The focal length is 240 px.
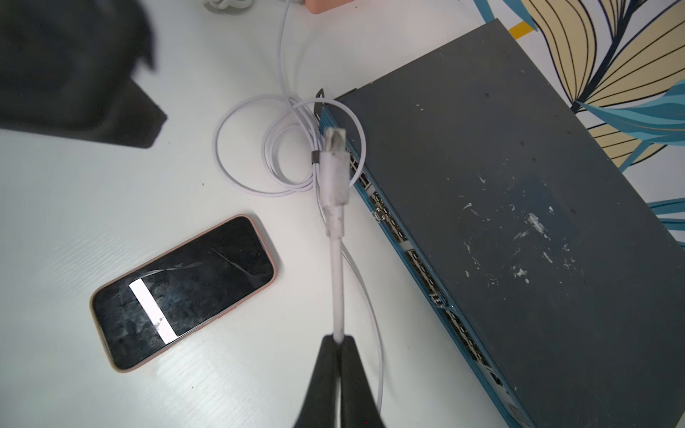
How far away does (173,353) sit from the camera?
0.22 metres

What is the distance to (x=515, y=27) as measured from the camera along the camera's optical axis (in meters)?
0.37

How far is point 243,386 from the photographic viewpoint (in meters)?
0.22

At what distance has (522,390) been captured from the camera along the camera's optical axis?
0.715ft

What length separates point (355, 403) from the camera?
0.206ft

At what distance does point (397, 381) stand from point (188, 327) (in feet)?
0.68

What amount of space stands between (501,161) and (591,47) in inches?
8.76

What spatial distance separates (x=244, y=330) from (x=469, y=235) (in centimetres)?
24.1

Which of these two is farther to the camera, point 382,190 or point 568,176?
point 568,176

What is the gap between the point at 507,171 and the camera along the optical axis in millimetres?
274

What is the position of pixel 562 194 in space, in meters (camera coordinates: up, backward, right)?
(0.018, -0.279, 0.263)

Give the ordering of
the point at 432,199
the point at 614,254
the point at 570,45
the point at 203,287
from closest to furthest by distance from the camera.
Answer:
the point at 203,287 → the point at 432,199 → the point at 614,254 → the point at 570,45

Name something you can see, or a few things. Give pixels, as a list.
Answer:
- small dark tie [316, 156]

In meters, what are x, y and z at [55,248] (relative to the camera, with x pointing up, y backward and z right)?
(-0.033, -0.220, -0.259)

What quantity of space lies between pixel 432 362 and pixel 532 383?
8.6 cm

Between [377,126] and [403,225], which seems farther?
[377,126]

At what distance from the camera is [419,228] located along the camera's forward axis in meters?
0.24

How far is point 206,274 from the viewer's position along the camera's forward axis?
8.96 inches
